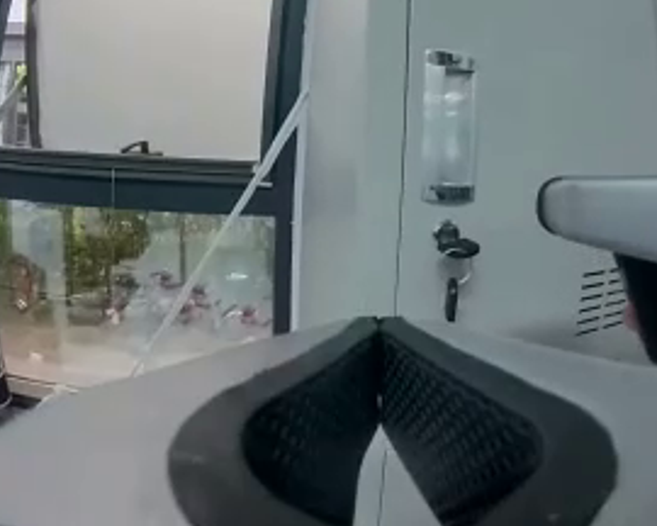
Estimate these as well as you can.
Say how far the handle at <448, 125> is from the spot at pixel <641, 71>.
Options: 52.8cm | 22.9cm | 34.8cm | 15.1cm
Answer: 22.9cm
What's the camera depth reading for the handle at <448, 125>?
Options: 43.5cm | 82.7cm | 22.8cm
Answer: 22.8cm
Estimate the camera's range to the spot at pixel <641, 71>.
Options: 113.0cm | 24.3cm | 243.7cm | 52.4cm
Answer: 24.3cm
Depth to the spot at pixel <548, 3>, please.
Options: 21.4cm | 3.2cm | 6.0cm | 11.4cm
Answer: 21.4cm
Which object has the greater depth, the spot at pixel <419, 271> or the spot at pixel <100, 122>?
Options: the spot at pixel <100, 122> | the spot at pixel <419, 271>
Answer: the spot at pixel <100, 122>
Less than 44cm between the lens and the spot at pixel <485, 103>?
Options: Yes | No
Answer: Yes
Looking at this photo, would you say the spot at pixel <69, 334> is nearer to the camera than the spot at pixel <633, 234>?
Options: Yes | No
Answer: No
